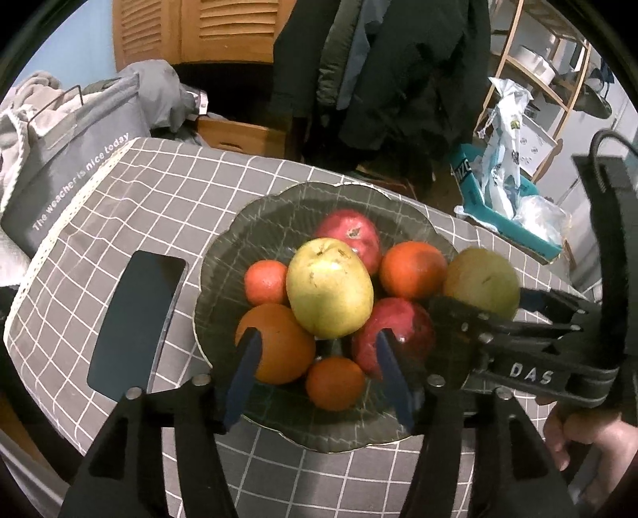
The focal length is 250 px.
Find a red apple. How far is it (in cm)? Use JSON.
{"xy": [346, 225], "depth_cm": 20.7}
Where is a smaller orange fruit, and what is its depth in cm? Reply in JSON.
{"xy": [335, 382], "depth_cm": 15.7}
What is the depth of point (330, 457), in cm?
15.8
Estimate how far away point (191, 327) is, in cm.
20.1
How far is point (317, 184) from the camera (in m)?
0.246
